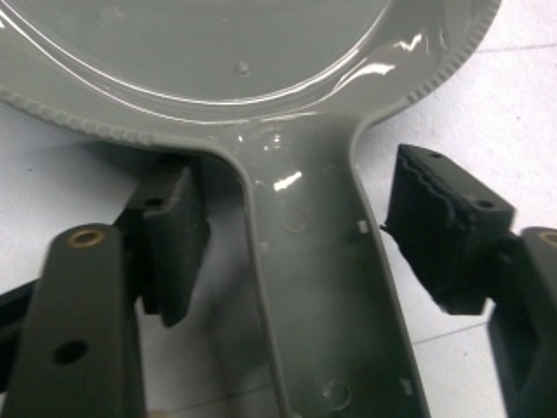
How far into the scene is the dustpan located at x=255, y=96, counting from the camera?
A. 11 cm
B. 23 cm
A
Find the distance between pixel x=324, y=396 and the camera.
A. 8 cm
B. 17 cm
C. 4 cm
A
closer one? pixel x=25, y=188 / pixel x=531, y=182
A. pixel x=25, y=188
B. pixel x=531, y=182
A
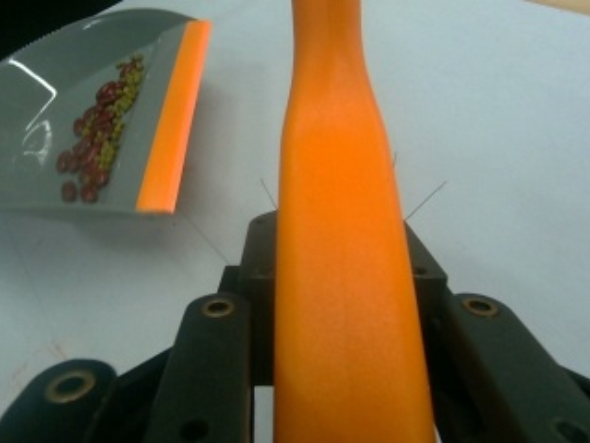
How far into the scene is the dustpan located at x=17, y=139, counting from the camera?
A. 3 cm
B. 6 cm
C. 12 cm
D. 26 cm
D
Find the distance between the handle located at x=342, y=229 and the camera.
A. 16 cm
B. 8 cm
B
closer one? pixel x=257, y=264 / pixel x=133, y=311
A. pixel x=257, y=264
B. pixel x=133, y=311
A
